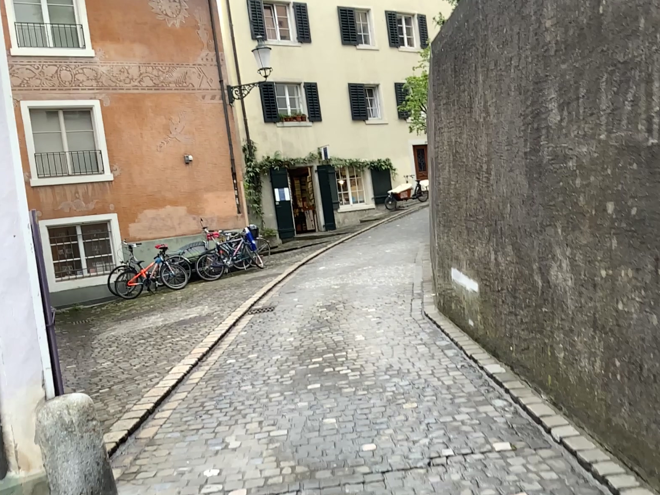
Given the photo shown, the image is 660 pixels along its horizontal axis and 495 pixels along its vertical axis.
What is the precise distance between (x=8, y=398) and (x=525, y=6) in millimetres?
3703

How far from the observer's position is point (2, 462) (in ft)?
10.5

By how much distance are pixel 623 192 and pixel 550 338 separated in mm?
1221

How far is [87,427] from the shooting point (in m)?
3.38

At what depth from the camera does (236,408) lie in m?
4.86

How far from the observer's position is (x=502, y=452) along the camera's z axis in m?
3.60

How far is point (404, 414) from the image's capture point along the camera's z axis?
4.40 meters

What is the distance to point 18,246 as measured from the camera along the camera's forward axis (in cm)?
333

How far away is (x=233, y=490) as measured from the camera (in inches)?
136

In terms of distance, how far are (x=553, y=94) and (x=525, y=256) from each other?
108 centimetres

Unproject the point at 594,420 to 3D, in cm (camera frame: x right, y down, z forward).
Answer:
(136, 89, 342)

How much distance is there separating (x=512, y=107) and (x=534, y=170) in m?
0.57

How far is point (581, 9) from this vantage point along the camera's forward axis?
3.44 metres

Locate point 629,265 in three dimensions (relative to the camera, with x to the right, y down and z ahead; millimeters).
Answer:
(1361, 83, 3028)

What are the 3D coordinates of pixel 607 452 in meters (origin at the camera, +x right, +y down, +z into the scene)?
(1.36, 1.01, 3.26)

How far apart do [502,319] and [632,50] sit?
2385 mm

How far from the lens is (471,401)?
4.46 m
